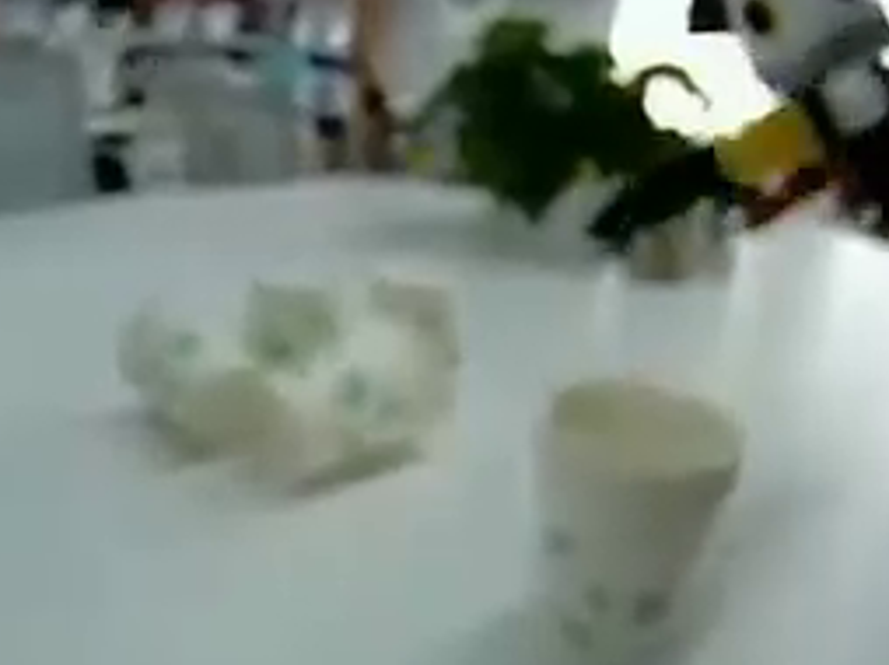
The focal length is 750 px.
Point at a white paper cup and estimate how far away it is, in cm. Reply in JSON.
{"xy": [635, 460], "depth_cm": 23.4}
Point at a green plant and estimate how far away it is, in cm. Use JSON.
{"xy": [540, 113], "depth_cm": 80.6}
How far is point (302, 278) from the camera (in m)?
0.72
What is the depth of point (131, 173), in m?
2.44
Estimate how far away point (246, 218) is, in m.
0.97
